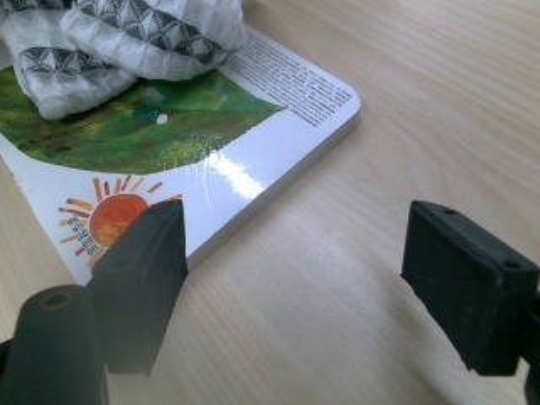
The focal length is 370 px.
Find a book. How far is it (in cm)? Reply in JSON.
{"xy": [206, 139], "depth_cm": 14.7}
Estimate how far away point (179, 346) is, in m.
0.120
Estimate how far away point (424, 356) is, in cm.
10.8
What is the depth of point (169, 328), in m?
0.124
